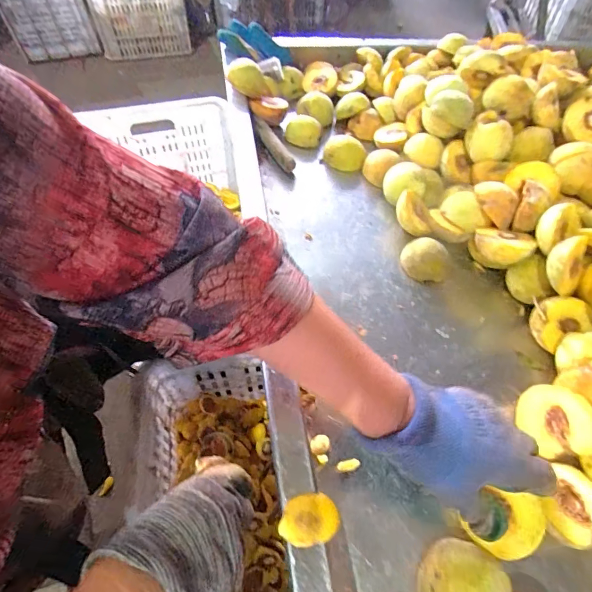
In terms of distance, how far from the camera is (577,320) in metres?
0.374

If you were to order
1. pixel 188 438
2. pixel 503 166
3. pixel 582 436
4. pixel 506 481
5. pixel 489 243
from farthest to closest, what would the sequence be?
pixel 188 438, pixel 503 166, pixel 489 243, pixel 582 436, pixel 506 481

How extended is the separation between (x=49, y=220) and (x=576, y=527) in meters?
0.394

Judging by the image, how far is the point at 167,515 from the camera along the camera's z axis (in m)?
0.260

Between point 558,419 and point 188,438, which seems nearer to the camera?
point 558,419

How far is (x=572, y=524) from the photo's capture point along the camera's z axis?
0.879 feet

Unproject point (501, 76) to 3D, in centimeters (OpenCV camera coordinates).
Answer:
(27.6, -29.4, 48.4)

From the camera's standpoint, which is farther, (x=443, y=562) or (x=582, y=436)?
(x=582, y=436)

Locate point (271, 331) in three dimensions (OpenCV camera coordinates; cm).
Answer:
(-1.5, 2.2, 24.2)

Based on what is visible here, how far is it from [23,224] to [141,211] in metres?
0.051

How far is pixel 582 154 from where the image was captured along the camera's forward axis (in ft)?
1.333

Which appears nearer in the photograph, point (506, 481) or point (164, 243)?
point (164, 243)

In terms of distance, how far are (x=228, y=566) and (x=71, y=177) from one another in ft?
0.822

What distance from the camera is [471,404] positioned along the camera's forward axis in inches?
10.78

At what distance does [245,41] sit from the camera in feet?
2.033

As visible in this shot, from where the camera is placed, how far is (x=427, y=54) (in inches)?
26.26

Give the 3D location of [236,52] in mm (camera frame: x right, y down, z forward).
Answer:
(-99, -411, 636)

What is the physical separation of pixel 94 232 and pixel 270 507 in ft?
1.650

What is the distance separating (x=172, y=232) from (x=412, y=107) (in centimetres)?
47.7

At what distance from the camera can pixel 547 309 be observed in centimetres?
37.6

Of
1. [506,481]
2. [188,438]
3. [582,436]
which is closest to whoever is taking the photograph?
[506,481]

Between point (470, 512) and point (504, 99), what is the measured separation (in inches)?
19.48

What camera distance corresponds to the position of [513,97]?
476 millimetres
